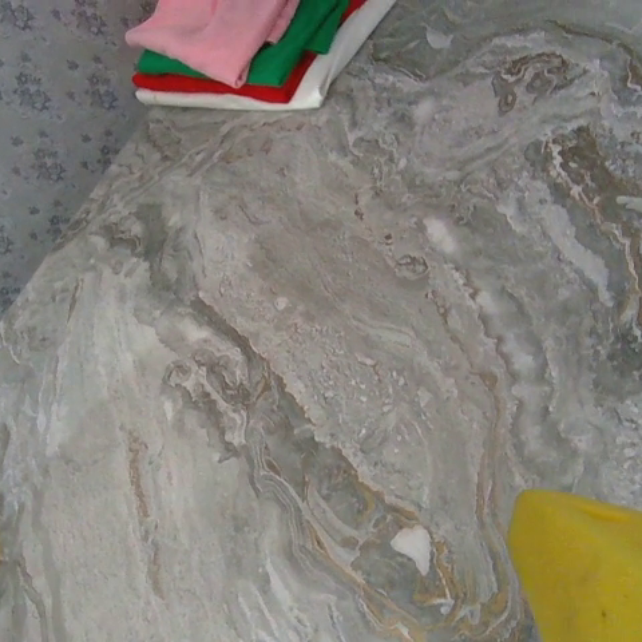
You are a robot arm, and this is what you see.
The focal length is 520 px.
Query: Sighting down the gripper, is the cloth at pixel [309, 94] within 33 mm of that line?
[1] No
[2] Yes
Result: 1
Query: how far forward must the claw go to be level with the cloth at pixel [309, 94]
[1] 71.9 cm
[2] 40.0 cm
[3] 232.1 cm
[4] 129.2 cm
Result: 2
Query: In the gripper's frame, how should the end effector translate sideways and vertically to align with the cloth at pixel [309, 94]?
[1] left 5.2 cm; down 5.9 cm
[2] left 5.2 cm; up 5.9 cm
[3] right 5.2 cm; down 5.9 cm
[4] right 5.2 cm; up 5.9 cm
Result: 4
